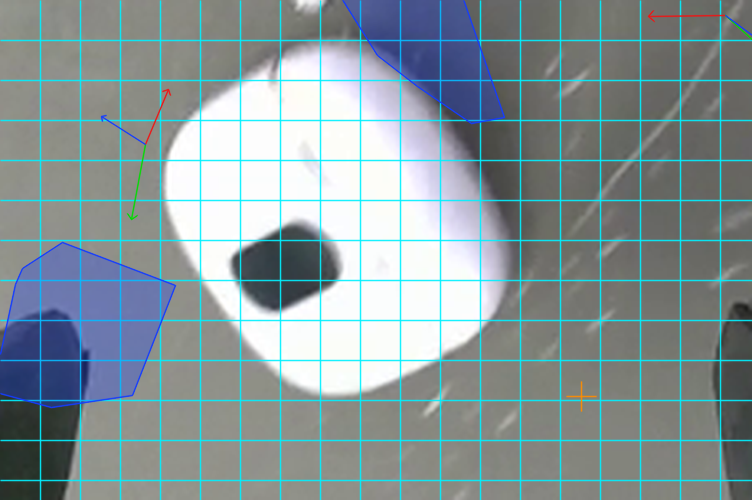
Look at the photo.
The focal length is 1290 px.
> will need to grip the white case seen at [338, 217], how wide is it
4.7 cm.
